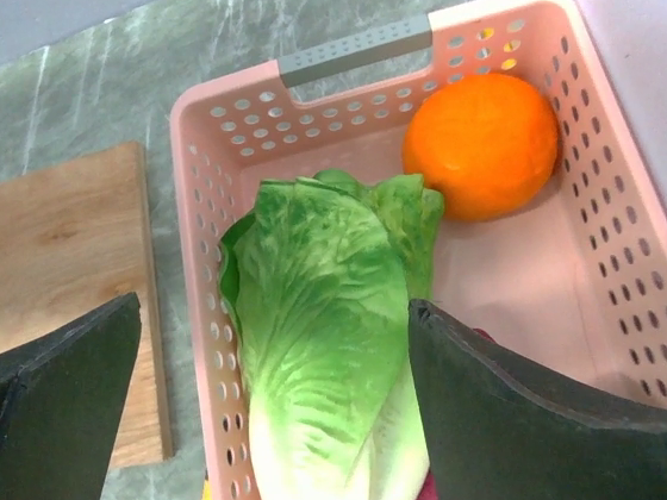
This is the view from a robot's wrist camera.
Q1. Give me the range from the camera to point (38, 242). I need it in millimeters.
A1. ~362mm.

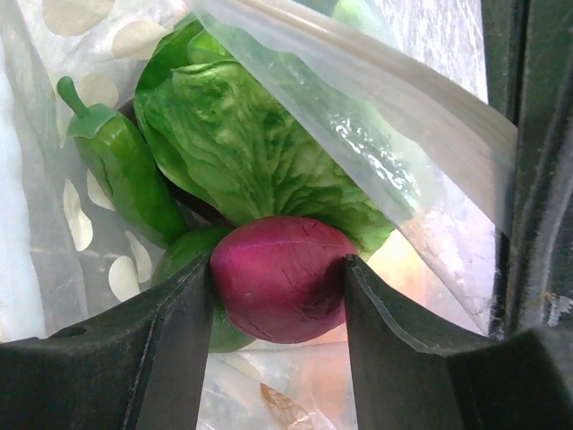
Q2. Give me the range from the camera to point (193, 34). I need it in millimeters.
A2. ~137mm.

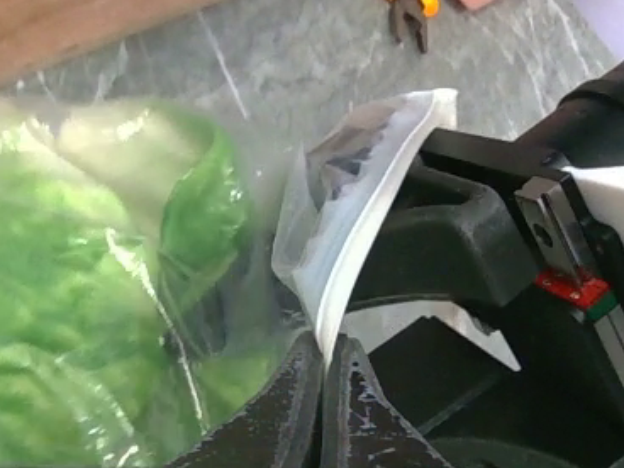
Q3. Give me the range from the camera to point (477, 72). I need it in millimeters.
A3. ~570mm.

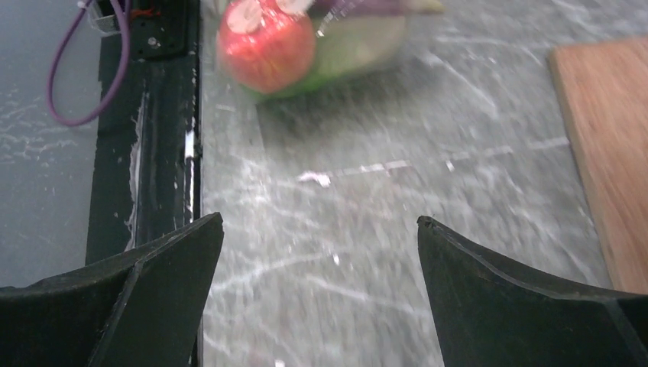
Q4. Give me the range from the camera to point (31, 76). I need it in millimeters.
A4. ~418mm.

